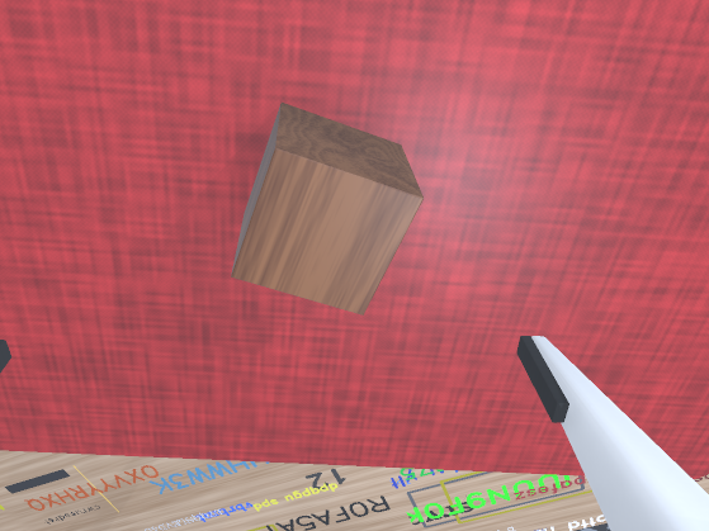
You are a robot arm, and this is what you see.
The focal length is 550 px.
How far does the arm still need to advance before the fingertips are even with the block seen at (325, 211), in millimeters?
Roughly 73 mm.
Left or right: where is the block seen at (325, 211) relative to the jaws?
Going by the photo, right.
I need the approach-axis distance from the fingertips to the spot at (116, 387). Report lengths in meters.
It's 0.128 m.
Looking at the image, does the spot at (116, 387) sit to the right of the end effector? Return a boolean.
False
